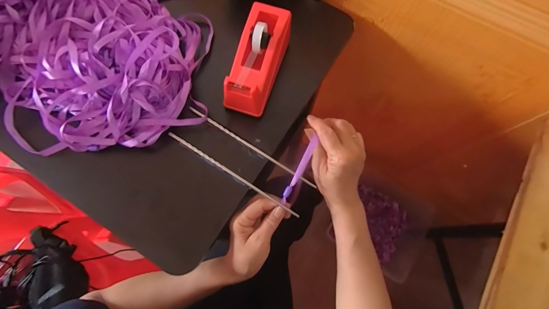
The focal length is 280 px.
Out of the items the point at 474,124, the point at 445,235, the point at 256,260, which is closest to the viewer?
the point at 256,260

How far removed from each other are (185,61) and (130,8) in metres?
0.121

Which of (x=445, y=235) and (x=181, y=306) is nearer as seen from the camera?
(x=181, y=306)

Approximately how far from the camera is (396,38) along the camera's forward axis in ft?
1.666

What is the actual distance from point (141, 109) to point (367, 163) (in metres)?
0.877

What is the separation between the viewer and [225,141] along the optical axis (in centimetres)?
41.8

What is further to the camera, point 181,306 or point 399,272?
point 399,272

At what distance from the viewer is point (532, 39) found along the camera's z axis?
15.45 inches

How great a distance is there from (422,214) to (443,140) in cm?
42.3

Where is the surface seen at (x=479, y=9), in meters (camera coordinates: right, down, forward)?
(0.295, -0.209, 0.397)

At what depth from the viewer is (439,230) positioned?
0.951 metres

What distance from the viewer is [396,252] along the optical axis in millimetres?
1104

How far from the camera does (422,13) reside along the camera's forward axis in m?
0.445

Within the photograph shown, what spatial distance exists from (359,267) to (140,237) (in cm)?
31.4

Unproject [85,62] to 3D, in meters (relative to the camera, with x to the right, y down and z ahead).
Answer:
(-0.252, -0.123, 0.367)

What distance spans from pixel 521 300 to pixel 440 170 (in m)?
0.519

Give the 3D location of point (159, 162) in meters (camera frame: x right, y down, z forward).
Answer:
(-0.178, 0.012, 0.429)

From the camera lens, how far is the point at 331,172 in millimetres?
383

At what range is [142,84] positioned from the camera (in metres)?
0.372

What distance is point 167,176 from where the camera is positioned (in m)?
0.426

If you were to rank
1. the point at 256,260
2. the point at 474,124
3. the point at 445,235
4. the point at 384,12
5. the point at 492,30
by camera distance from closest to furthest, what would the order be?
the point at 256,260 → the point at 492,30 → the point at 384,12 → the point at 474,124 → the point at 445,235

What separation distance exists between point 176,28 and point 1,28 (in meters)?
0.233

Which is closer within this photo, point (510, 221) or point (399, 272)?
point (510, 221)
